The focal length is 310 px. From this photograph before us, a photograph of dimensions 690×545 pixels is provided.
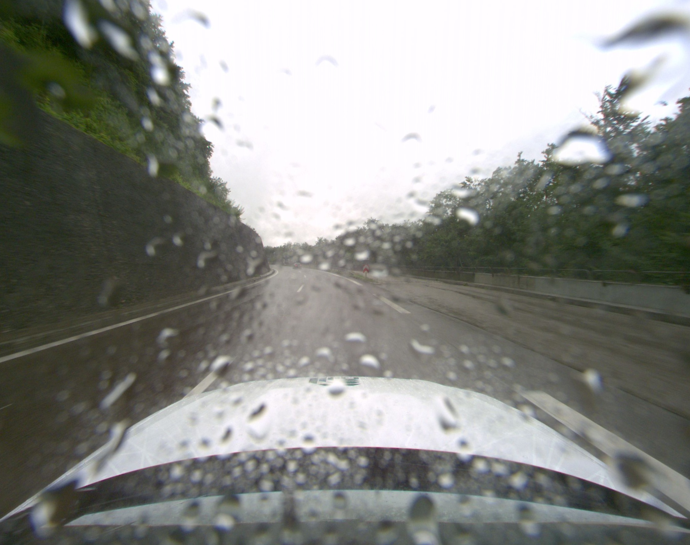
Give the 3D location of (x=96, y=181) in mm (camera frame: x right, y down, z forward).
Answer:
(-8738, -3146, 10170)

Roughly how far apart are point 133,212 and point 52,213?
4023mm

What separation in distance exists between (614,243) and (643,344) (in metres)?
16.2

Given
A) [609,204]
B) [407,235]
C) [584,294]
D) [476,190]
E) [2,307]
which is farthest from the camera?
[407,235]

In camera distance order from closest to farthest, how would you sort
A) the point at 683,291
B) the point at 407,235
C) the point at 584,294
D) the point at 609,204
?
the point at 683,291
the point at 584,294
the point at 609,204
the point at 407,235

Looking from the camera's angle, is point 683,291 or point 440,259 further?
point 440,259

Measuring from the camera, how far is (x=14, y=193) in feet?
23.5

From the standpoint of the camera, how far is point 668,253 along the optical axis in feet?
41.4

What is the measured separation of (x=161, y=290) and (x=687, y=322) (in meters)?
17.0

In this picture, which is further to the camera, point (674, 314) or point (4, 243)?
point (674, 314)

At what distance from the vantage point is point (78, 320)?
792 centimetres

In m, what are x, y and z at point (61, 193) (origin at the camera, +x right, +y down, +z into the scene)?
(-8.47, -2.32, 8.59)

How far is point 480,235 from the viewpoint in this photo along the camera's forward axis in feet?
108

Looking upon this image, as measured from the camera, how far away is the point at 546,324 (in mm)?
7560

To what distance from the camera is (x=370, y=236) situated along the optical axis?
26.8 meters

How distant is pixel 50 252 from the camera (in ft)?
25.6

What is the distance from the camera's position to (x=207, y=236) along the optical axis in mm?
19833

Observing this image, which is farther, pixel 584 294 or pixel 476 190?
pixel 476 190

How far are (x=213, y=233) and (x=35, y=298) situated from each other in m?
14.7

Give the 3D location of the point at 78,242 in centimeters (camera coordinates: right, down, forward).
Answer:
(-807, -91, 884)

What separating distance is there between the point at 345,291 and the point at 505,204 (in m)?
17.4

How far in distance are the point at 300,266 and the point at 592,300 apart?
6422 cm

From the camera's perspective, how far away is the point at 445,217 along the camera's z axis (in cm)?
6285
